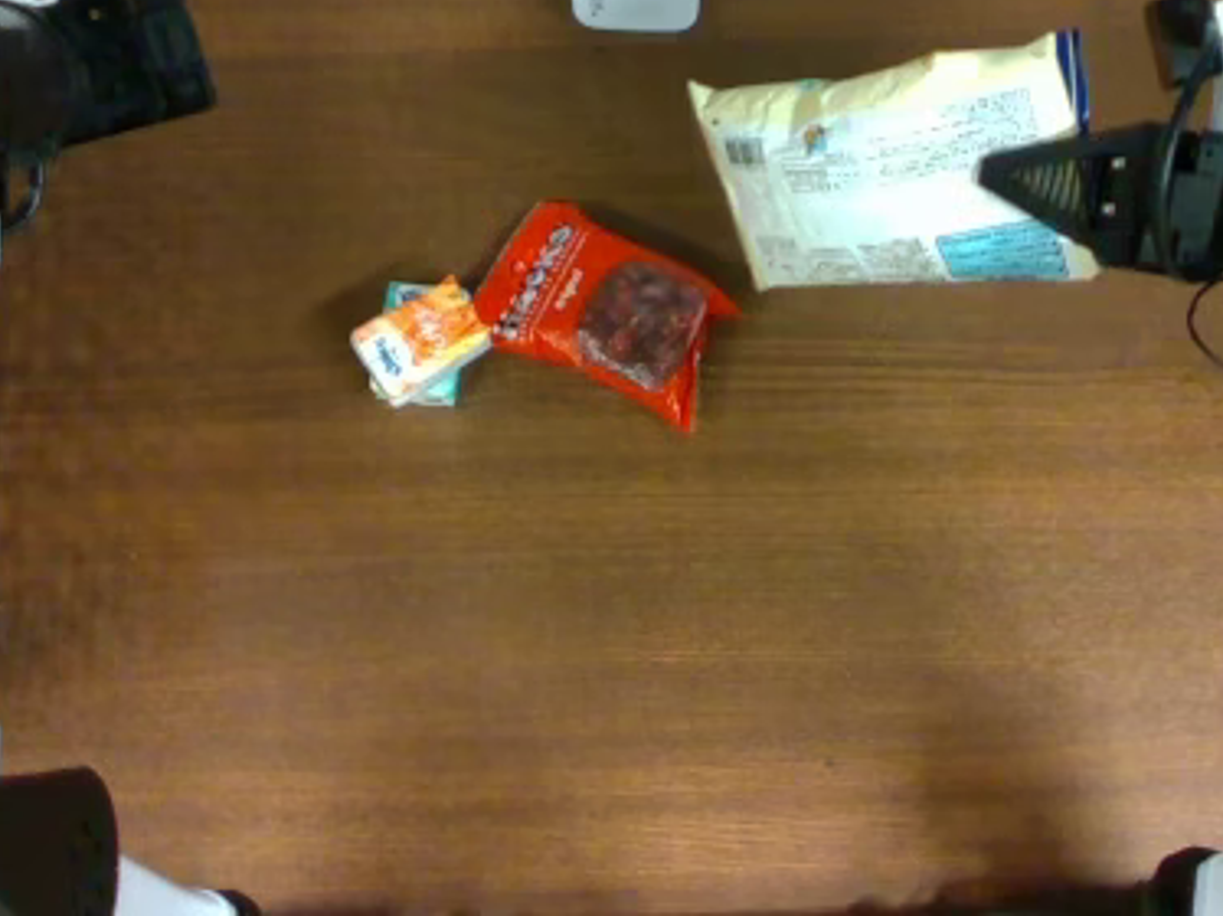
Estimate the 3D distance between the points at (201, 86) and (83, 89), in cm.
5.5
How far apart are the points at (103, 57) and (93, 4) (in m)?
0.022
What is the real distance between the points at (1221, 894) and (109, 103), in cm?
59.3
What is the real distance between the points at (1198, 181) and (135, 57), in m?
0.477
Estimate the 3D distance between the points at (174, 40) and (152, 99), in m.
0.033
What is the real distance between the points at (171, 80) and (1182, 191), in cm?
46.0
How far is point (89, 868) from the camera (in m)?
0.476
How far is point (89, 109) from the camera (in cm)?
62.8
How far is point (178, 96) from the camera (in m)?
0.652
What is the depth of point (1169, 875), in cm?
72.5
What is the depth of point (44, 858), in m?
0.441
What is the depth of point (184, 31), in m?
0.647
